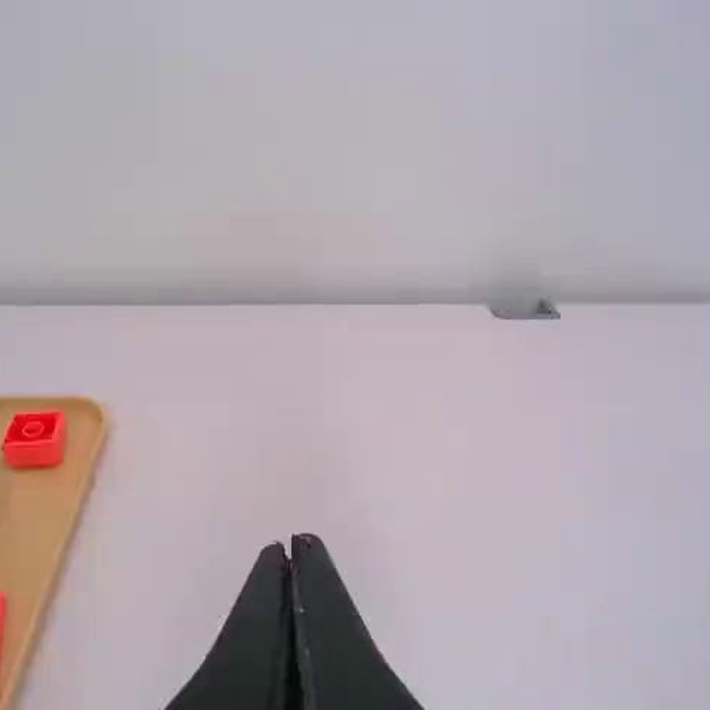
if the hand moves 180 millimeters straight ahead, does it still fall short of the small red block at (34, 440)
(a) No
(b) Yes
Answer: b
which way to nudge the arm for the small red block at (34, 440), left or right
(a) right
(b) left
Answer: b
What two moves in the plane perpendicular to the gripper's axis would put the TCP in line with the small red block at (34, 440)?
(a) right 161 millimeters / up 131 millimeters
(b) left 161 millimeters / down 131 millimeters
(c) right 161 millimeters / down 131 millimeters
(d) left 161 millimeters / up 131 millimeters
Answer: b
